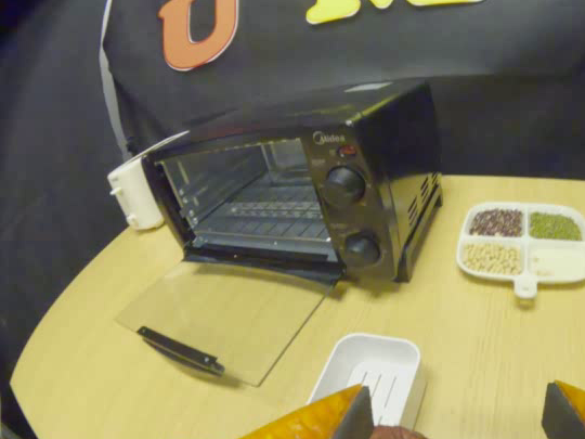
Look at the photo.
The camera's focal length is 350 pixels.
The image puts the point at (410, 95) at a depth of 0.355 meters.
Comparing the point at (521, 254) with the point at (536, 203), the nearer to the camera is the point at (521, 254).
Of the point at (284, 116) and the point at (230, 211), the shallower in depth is the point at (284, 116).
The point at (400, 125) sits 0.330 meters from the camera.
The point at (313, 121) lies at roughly 0.296 meters from the camera.
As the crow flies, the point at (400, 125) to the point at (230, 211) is 0.317 meters.
